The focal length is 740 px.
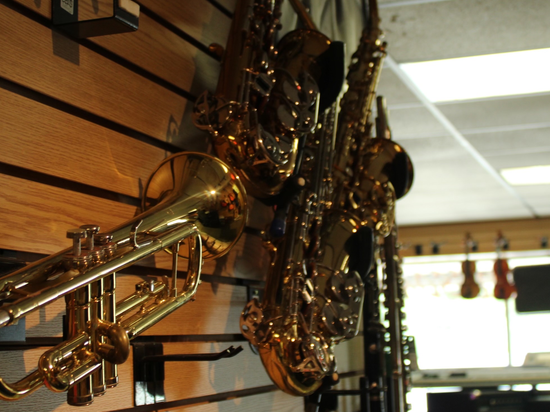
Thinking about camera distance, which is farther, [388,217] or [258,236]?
[388,217]

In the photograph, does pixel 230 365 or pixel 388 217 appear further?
pixel 388 217

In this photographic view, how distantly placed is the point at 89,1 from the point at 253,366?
0.99 meters

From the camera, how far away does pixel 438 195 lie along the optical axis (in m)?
7.58

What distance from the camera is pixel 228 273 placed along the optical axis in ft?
5.76

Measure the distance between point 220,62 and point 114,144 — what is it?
1.39ft

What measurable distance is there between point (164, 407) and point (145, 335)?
15cm

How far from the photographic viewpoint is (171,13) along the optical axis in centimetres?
157

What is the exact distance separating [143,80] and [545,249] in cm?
833

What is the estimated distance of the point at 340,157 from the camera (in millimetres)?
2207

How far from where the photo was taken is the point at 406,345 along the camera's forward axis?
2.76m

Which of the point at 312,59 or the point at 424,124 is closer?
the point at 312,59

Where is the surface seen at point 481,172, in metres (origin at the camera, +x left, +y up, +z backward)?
(-1.83, 0.30, -6.58)

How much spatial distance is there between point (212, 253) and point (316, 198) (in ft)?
1.76

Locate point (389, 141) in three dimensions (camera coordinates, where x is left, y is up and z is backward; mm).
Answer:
(-368, 208, -2369)

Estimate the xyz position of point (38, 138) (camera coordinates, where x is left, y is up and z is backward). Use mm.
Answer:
(370, 106, -1152)

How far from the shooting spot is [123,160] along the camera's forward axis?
1381 mm

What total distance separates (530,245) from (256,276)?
7.83 m

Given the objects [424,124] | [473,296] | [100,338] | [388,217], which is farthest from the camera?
[473,296]

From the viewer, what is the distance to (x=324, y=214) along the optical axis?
194 cm

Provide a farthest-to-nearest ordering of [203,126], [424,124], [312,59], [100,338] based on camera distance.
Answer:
1. [424,124]
2. [312,59]
3. [203,126]
4. [100,338]

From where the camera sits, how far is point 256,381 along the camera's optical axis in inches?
73.6

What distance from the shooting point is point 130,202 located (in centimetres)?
140
